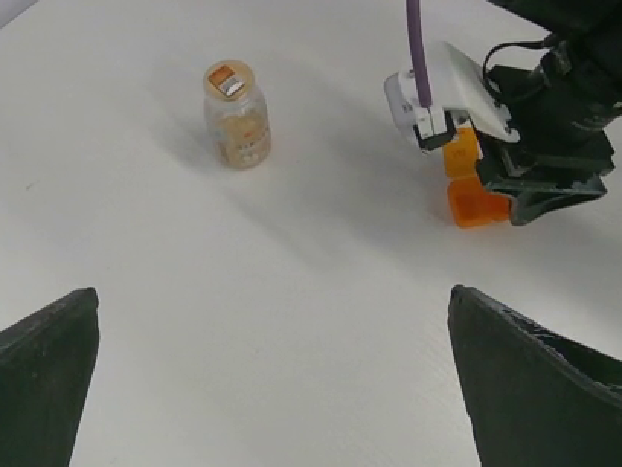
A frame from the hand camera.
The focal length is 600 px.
the vial seen at [237, 115] L/R of the fingertips	left
remaining stroke from the fingertips to the vial seen at [237, 115]	11.2 inches
